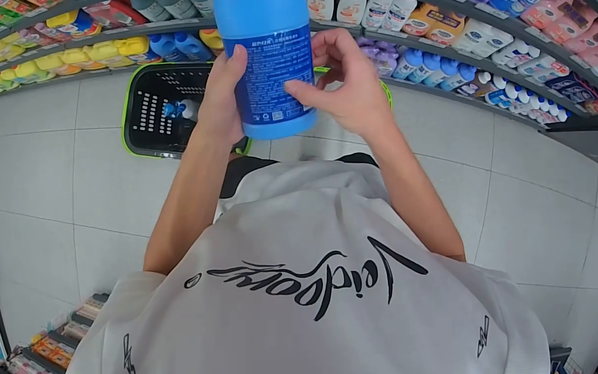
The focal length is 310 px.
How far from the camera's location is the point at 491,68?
1.020 meters

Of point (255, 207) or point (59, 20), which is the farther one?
point (59, 20)

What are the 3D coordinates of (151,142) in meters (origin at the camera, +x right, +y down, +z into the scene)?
(-0.610, -0.204, 1.171)

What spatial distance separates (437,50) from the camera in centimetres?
99.7

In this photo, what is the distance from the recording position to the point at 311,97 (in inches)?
11.63

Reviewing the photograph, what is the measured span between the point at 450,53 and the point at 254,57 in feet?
3.374

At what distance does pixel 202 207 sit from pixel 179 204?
30 mm

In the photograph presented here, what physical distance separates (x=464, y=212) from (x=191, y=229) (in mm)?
1673

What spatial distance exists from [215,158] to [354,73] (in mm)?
183

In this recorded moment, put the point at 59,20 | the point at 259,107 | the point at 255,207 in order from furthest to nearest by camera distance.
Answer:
1. the point at 59,20
2. the point at 255,207
3. the point at 259,107

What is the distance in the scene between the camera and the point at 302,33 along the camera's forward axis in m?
0.275

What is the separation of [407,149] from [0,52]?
5.872 feet

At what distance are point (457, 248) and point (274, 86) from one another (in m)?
0.327

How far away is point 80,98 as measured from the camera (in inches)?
57.84

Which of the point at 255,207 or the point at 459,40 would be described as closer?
the point at 255,207

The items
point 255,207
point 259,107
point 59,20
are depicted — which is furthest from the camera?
point 59,20

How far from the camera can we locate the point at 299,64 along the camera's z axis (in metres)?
0.291

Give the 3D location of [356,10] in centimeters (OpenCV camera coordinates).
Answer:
(20.0, -54.2, 81.4)

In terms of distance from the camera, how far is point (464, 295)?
224 millimetres

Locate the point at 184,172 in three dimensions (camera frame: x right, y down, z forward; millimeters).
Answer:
(-134, -19, 342)

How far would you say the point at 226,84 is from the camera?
0.893 ft

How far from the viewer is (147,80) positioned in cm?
111.6
